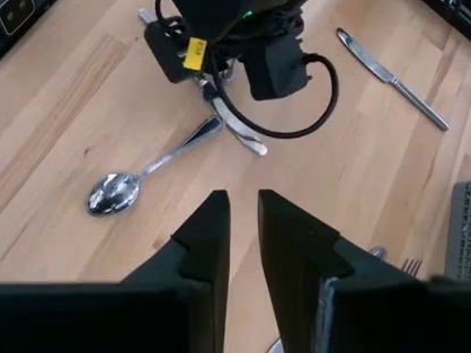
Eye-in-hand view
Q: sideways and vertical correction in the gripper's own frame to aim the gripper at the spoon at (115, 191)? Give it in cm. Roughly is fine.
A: left: 10 cm, down: 11 cm
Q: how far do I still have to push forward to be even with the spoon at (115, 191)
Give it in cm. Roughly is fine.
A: 23 cm
